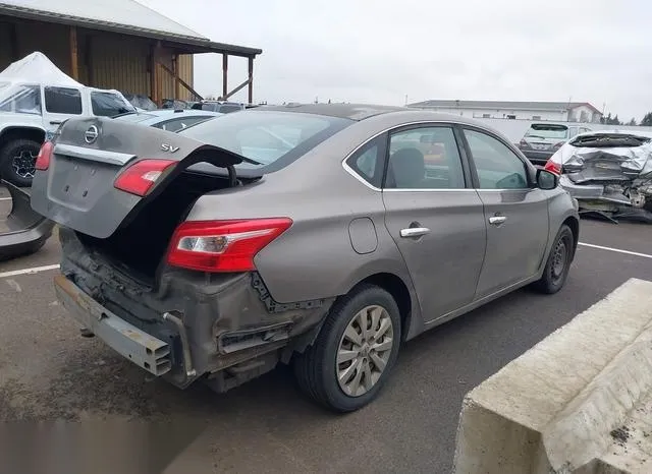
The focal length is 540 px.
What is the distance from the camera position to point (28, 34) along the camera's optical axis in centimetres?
1944

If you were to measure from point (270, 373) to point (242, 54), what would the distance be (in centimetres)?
2116

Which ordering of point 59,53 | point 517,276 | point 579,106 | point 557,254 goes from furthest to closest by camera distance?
point 579,106, point 59,53, point 557,254, point 517,276

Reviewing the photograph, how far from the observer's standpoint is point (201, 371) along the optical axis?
2.35 metres

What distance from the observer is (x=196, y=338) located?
232 centimetres

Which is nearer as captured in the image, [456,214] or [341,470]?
[341,470]

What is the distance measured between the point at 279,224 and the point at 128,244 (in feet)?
3.34

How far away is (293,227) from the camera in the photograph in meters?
2.49

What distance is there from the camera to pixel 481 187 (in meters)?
3.79

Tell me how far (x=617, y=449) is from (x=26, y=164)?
1036 cm

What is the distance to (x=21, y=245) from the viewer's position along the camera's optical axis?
5.33 meters

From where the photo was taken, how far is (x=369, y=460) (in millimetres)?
2629

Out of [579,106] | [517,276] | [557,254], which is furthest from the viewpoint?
[579,106]

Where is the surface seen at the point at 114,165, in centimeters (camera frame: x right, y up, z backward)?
(-96, 33, -248)

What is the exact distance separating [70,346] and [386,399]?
2103 millimetres

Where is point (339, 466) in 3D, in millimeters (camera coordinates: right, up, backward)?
(65, -1088, -2576)

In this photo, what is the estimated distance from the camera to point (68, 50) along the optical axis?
799 inches

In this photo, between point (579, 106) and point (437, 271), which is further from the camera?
point (579, 106)

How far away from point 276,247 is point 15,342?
229 centimetres

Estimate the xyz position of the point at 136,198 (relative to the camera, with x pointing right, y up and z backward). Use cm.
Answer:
(-80, 16, -229)

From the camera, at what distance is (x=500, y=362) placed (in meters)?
3.73

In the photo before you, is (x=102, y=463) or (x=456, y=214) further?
(x=456, y=214)

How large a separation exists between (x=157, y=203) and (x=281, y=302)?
0.94m
